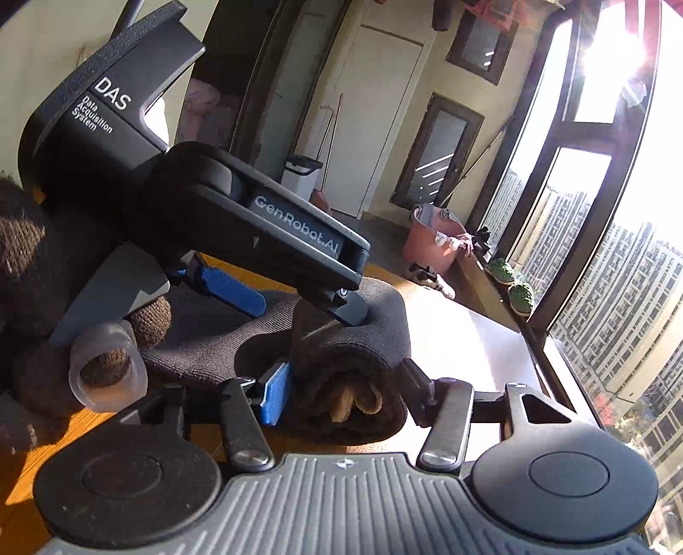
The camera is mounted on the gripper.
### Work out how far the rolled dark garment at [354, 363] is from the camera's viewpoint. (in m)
0.14m

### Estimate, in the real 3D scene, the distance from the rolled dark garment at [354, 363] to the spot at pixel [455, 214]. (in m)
2.65m

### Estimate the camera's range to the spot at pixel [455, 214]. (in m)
2.53m

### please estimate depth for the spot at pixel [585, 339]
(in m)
1.02m

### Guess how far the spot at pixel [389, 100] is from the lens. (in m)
2.16m

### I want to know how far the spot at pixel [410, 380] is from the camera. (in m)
0.12m

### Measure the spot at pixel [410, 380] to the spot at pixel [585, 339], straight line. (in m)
1.32m

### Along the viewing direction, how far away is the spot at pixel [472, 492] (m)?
0.05m

